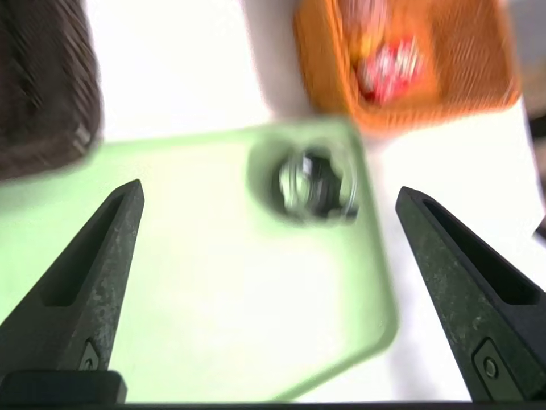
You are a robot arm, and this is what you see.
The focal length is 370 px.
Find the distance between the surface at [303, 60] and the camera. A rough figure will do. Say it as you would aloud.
forty centimetres
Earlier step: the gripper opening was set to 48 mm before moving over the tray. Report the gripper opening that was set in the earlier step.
48 mm
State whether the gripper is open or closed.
Open
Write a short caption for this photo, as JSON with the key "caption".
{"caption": "A robot gripper above a pale green tray, with woven-looking baskets nearby"}
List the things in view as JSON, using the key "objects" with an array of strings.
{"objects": ["gripper fingers", "pale green tray", "shiny clear and black object", "orange basket", "red and white item in the orange basket", "dark brown basket", "white surface"]}
